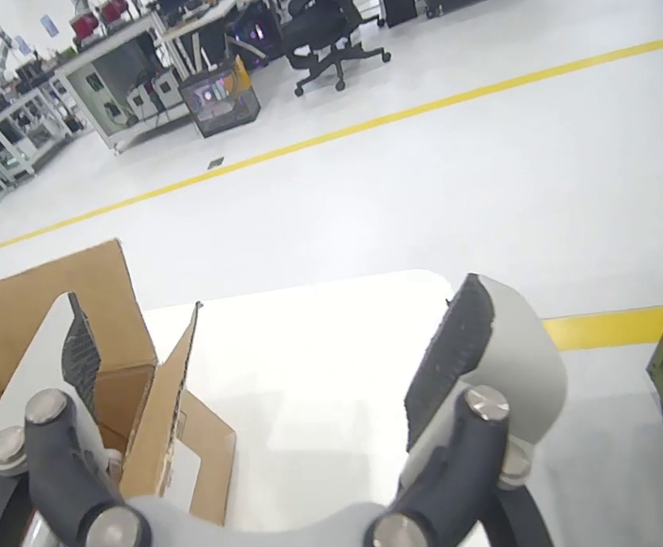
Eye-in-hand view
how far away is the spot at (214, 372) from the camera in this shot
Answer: ~0.51 meters.
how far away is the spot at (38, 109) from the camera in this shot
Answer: ~4.01 meters.
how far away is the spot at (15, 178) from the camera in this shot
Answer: ~4.05 meters.
